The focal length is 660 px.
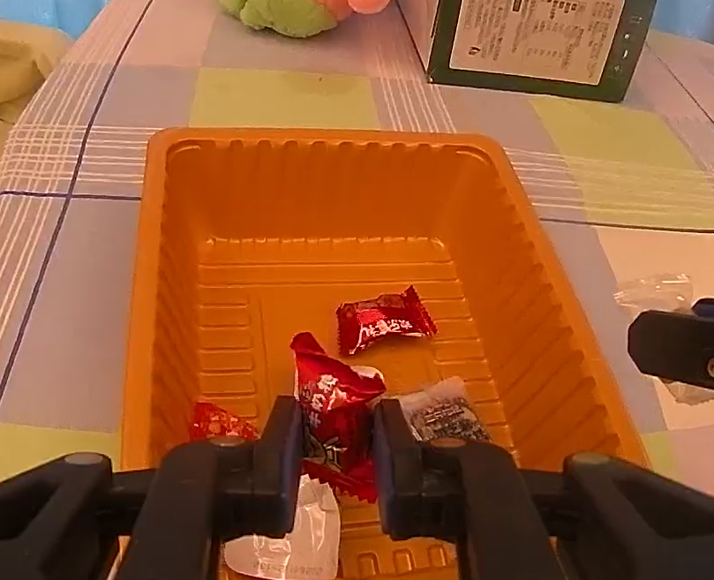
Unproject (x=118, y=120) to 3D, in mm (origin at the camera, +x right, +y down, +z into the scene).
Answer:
(-182, -128, 469)

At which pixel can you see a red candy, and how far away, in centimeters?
(329, 400), 15.0 centimeters

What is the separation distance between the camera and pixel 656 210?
48.3 centimetres

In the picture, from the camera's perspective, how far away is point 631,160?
0.53 metres

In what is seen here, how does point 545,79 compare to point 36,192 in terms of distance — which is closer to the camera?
point 36,192

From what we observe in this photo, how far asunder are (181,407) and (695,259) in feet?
1.25

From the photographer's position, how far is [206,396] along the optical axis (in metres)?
0.32

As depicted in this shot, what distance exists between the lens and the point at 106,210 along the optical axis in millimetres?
404

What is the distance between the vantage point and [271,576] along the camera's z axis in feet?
0.80

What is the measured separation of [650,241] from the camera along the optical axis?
1.499ft

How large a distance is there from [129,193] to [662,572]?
411mm

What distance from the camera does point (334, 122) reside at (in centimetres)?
50.1

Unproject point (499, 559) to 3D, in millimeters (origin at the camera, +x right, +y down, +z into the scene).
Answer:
(16, 31, 70)

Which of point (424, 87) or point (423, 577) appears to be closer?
point (423, 577)

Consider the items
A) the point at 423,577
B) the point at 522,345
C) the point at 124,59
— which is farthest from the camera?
the point at 124,59

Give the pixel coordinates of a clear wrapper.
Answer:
(650, 290)

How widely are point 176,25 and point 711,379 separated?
1.908ft

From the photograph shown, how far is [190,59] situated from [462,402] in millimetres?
394

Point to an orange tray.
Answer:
(181,268)

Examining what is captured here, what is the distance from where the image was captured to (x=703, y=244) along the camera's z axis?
465 millimetres
